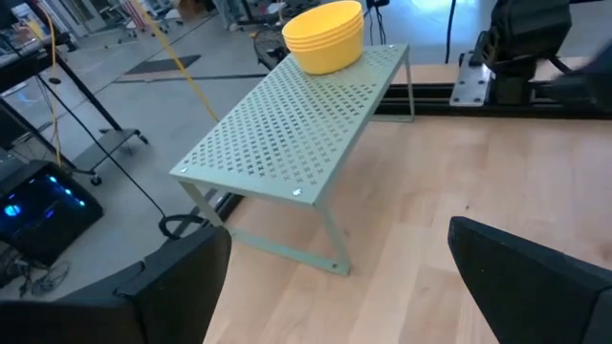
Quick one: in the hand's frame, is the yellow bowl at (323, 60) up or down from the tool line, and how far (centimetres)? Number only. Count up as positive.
5.8
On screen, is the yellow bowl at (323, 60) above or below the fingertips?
above
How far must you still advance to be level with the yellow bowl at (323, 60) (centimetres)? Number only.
37.1
